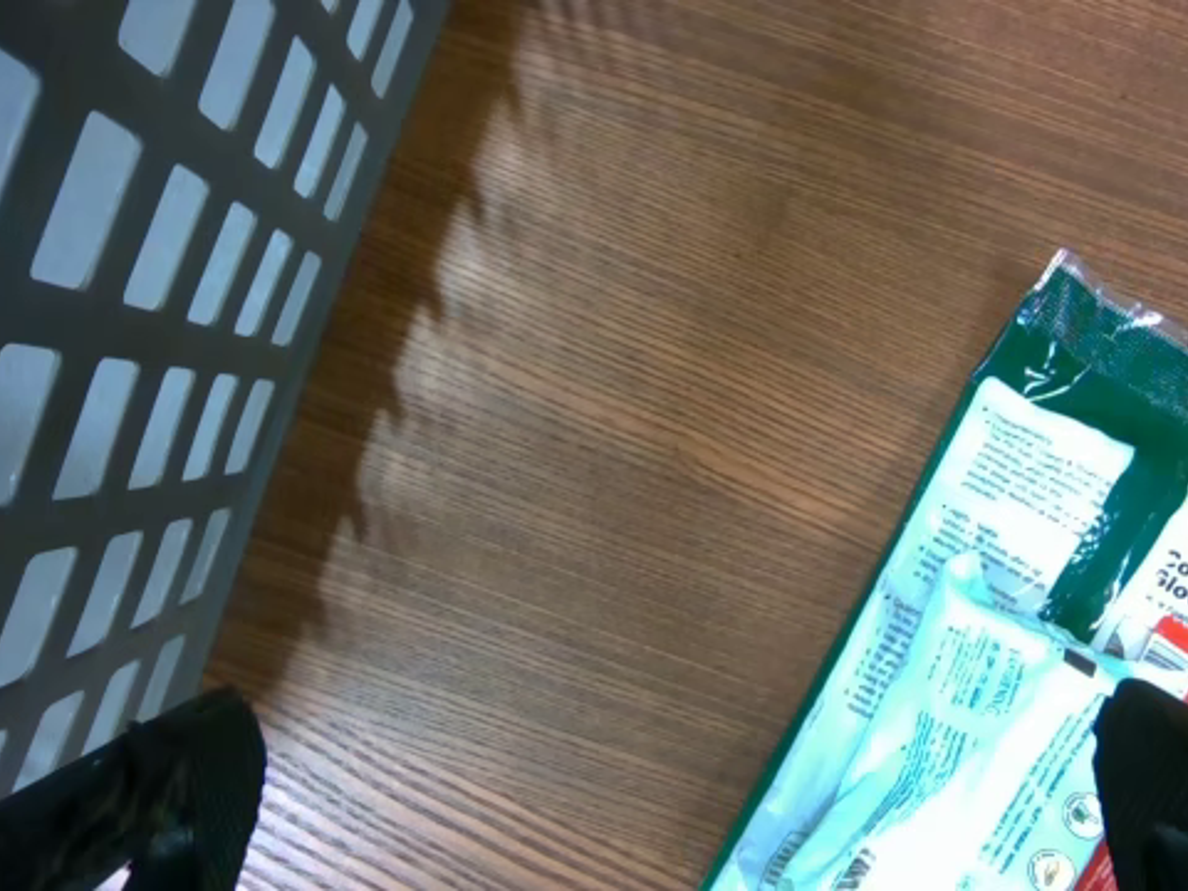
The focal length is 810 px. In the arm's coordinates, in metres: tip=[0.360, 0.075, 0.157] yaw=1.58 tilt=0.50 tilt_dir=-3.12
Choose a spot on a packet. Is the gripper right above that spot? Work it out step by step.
Packet: at (1164, 506)
Where the gripper would land: (678, 571)
Error right in the picture ≈ 0.152 m
Error up in the picture ≈ 0.024 m
Picture right, in the arm's axes = (cos(yaw), sin(yaw)) = (cos(1.58), sin(1.58)) = (-0.009, 1.000)
Picture up, in the arm's axes = (-sin(yaw), cos(yaw)) = (-1.000, -0.009)
Move = error right × picture right + error up × picture up = 0.152 × (-0.009, 1.000) + 0.024 × (-1.000, -0.009) = (-0.025, 0.152) m
Target = tip + move = (0.360, 0.075) + (-0.025, 0.152) = (0.335, 0.227) m
Length of the move = √((-0.025)² + 0.152²) = 0.154 m
Lined up (within 0.02 m)? 0.154 ≥ 0.02, so no
